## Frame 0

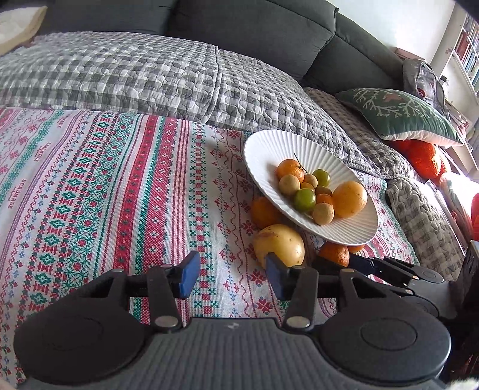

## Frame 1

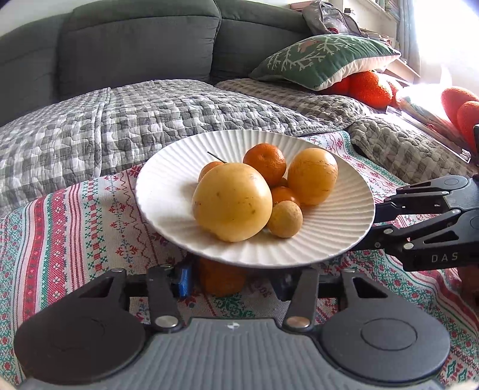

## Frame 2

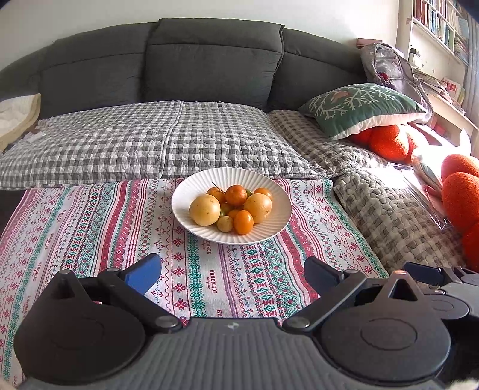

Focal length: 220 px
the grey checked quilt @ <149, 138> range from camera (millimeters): 500
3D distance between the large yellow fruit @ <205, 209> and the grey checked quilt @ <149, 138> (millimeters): 289
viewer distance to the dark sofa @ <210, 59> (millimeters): 777
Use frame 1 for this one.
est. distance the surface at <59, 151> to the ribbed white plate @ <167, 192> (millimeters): 166
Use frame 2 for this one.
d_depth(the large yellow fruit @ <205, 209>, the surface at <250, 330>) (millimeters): 273
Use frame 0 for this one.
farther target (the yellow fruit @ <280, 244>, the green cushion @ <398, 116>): green cushion
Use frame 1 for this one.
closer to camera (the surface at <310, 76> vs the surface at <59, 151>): surface at <59, 151>
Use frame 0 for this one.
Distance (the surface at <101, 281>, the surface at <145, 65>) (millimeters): 345
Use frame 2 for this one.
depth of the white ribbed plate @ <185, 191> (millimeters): 405
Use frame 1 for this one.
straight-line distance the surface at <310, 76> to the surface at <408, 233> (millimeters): 456
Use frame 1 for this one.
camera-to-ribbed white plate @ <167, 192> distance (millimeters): 182
